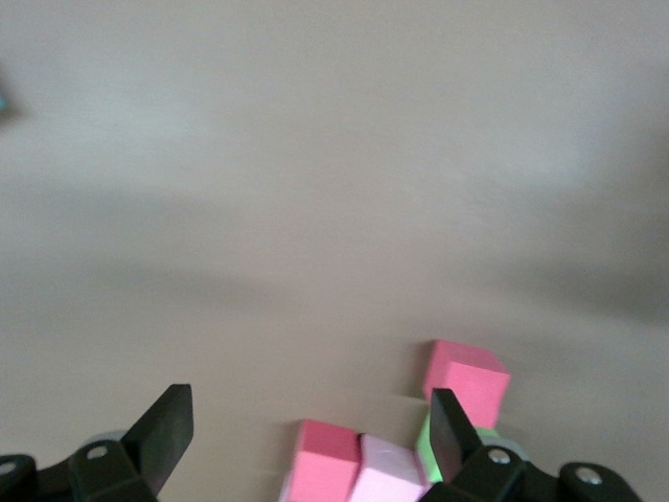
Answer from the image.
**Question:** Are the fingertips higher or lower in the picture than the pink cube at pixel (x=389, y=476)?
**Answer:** The fingertips are higher in the picture.

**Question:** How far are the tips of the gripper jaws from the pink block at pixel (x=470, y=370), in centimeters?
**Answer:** 26.5cm from the fingertips.

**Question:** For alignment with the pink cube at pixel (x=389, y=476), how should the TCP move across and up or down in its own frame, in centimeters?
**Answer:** It's 6.2cm right and 18.1cm down in the gripper's frame.

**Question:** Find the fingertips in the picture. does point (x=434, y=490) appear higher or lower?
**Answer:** Point (x=434, y=490) is lower in the picture.

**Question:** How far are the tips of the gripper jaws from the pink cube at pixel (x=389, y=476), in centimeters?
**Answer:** 29.6cm from the fingertips.

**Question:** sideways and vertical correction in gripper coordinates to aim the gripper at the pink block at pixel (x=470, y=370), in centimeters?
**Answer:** Move 13.7cm right and 6.7cm down.

